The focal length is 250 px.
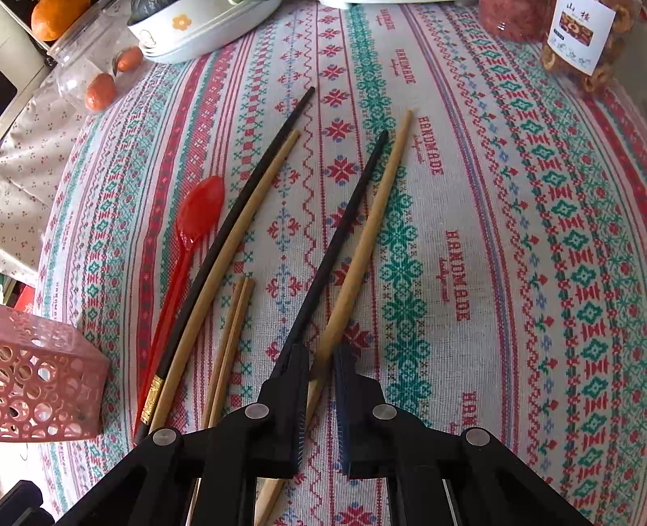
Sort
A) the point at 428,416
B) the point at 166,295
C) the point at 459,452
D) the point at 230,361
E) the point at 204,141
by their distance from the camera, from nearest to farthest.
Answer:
the point at 459,452
the point at 428,416
the point at 230,361
the point at 166,295
the point at 204,141

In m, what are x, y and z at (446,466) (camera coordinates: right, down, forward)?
(0.032, 0.051, 0.061)

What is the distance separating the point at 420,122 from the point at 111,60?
15.68 inches

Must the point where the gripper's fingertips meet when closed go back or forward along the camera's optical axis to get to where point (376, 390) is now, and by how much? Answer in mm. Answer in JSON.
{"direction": "back", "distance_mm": 38}

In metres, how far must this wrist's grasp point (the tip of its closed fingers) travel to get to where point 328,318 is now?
0.016

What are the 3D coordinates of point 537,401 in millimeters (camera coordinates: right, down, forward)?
(93, 56, 96)

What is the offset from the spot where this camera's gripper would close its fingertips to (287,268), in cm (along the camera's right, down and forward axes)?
(-1.9, -3.8, 1.2)

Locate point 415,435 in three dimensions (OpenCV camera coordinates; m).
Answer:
(0.024, 0.043, 0.067)

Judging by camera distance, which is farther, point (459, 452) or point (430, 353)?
point (430, 353)

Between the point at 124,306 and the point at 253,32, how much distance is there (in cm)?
26.8

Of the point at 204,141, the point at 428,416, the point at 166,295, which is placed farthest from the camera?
the point at 204,141

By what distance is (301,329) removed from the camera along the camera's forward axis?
13.0cm

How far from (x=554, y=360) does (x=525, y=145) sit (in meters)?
0.114

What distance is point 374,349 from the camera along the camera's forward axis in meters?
0.122

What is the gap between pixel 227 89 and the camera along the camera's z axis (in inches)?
7.61

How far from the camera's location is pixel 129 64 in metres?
0.253

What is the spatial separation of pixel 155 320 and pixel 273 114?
0.148 m

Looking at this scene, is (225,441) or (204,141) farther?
(204,141)

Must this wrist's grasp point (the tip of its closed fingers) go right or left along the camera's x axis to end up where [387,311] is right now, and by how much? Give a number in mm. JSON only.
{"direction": "right", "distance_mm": 26}

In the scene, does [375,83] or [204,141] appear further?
[204,141]

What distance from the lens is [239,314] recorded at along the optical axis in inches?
5.40

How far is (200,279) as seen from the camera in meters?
0.148

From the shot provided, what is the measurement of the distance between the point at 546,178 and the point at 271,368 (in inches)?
6.72

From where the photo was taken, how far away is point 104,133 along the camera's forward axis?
0.234 metres

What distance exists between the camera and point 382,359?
0.393 feet

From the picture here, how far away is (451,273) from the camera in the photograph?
12.2cm

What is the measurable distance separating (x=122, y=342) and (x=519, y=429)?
22.6cm
